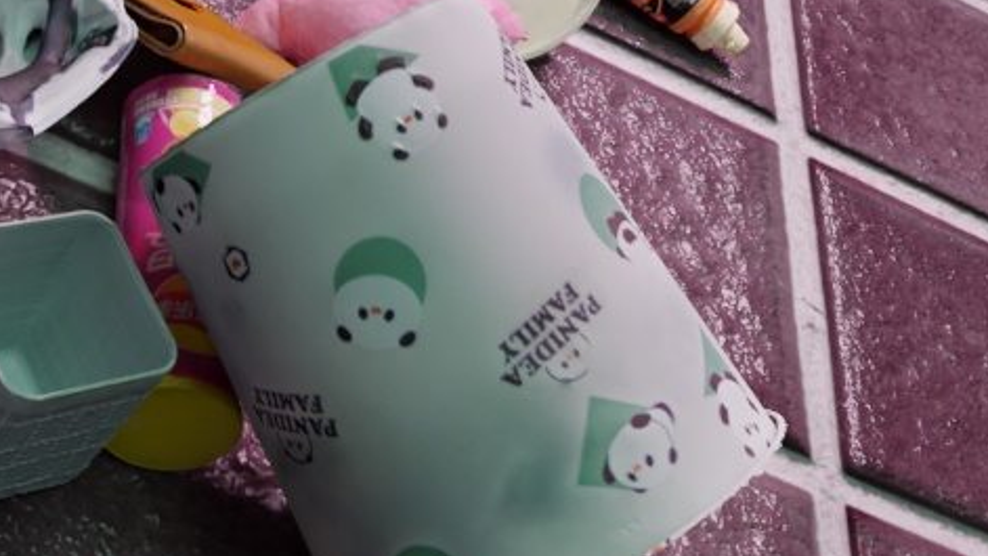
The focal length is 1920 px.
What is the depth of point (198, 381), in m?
0.963
